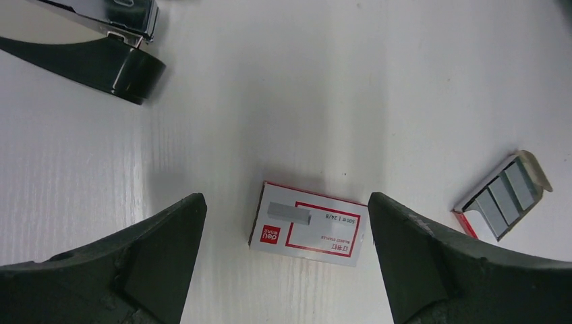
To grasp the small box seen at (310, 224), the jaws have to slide right.
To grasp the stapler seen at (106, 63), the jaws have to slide left.
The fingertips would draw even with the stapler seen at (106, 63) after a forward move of 0.037 m.
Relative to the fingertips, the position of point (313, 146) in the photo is higher.
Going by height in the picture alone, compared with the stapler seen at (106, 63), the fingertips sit lower.
